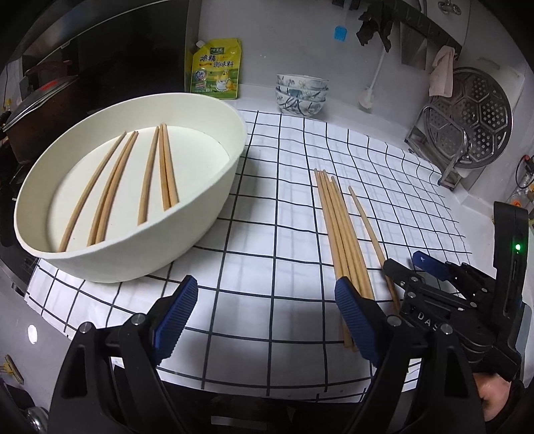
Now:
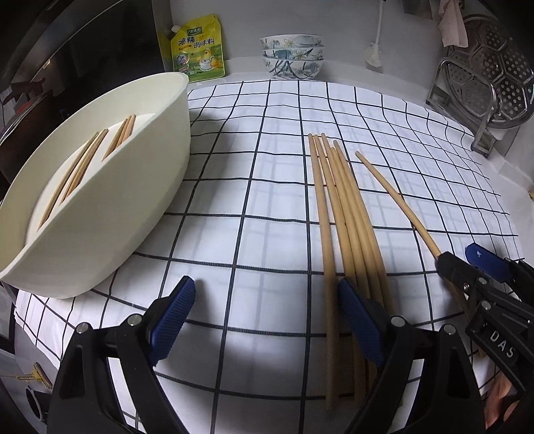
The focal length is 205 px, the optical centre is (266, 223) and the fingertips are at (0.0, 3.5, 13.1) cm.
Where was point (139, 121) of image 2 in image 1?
[172, 132]
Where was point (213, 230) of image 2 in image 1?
[255, 233]
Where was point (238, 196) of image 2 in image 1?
[270, 211]
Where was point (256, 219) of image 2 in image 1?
[284, 228]
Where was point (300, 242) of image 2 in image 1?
[314, 245]
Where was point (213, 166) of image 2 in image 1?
[246, 185]
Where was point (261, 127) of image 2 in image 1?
[278, 158]
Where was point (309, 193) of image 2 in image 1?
[317, 214]
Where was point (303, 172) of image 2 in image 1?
[311, 198]
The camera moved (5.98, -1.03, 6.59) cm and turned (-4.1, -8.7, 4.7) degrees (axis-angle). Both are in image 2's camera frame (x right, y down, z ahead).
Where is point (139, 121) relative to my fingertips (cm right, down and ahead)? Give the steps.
Match in image 1: (172, 132)
Lens distortion: too large to triangulate
Depth ≈ 21.7 cm
Right of the camera ≈ -17.7 cm
Down from the camera ≈ -14.3 cm
From the fingertips = (right, down, depth) - fingertips = (-17.7, -14.3, 21.7) - (0.0, 3.5, 13.1) = (-17.7, -17.8, 8.6) cm
Between the fingers? no
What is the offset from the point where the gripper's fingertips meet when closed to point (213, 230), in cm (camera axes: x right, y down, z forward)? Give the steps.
Match in image 1: (255, 233)
Lens distortion: small
With the camera's turn undone = (255, 233) rotated by (4.1, 8.7, -4.7) degrees = (286, 218)
Parallax in x = 286 - 213 = 73 px
Pixels from centre = 286 - 266 = 20 px
Depth = (focal length * move right - pixels from centre * move ahead) / parallax = (205 * 5.98 - 20 * 6.59) / 73 = (1225.9 - 131.8) / 73 = 1094.1 / 73 = 15.0 cm
Right of the camera = (x - centre x) * depth / focal length = (213 - 266) * 15.0 / 205 = -3.9 cm
Down from the camera = (y - centre y) * depth / focal length = (230 - 223) * 15.0 / 205 = 0.5 cm
From the fingertips = (right, down, depth) - fingertips = (-3.9, 0.5, 15.0) - (0.0, 3.5, 13.1) = (-3.9, -3.0, 1.9) cm
Between the fingers? no
